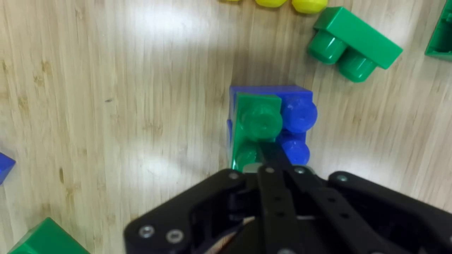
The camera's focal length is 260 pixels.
What's the real length of the green block at (349, 44), longest dimension? Roughly is fine. Reply in plain English.
I'd say 6 cm.
